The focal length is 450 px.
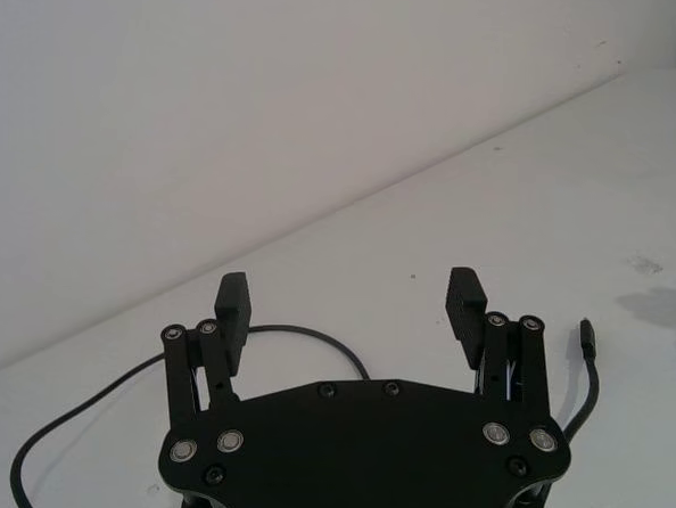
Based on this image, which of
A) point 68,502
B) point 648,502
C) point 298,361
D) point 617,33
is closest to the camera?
point 648,502

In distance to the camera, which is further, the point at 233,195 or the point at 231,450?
the point at 233,195

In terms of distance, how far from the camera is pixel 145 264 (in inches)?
17.35

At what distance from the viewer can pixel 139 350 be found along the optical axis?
0.411m

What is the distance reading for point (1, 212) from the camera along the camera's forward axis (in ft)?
1.192

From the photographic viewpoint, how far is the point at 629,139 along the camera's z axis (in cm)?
51.5

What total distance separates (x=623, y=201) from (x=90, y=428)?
500mm

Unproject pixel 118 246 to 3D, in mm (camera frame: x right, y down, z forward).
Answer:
(-207, -7, 422)

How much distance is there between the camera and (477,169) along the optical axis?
1.791 feet

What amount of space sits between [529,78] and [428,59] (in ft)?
0.613

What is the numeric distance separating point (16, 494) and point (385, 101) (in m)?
0.485

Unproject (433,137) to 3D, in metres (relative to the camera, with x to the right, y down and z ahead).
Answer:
(0.123, -0.151, 0.577)

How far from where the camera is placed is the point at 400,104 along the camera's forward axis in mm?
532

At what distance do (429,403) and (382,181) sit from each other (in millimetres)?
472

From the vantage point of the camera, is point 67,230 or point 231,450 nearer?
point 231,450

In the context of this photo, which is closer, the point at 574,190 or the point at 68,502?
the point at 68,502

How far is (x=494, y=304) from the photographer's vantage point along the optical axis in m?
0.355

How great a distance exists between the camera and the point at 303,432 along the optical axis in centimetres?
10.2

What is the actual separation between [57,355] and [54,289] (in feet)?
0.208

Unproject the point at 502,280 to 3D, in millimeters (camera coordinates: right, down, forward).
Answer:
(137, 22, 374)

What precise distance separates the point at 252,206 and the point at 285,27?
18.0 centimetres

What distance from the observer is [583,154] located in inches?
20.06

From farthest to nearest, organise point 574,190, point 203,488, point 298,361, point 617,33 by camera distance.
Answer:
point 617,33, point 574,190, point 298,361, point 203,488
